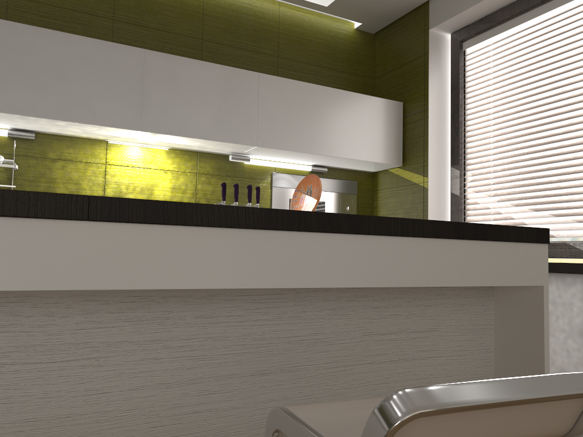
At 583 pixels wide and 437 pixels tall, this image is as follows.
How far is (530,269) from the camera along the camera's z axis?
1677mm

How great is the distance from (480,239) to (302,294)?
58cm

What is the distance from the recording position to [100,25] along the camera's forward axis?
2825mm

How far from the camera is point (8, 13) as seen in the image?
2.62 meters

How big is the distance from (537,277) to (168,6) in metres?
2.51

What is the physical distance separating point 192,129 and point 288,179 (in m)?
0.83

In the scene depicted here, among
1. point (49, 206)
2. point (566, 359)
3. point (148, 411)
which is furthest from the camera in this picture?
point (566, 359)

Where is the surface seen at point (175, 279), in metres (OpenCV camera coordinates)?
(-0.26, 0.13, 1.12)

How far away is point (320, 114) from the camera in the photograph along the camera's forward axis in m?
3.08

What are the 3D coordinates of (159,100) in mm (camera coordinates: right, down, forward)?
(-687, -610, 2621)

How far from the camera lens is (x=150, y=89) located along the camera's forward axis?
2603 millimetres

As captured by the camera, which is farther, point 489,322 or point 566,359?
point 566,359

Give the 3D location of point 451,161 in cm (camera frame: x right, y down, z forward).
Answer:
(102, -36, 320)

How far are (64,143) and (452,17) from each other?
236cm

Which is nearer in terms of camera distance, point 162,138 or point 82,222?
point 82,222

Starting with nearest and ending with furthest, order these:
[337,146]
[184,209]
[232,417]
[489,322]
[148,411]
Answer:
[184,209] → [148,411] → [232,417] → [489,322] → [337,146]

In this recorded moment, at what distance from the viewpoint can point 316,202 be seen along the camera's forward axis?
179 cm

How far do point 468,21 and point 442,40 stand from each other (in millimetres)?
213

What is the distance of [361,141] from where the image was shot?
3210mm

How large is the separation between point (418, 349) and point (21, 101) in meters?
2.03

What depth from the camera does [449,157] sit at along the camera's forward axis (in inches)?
128

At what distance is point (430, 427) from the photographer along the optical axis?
2.21ft

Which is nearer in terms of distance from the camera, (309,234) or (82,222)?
(82,222)
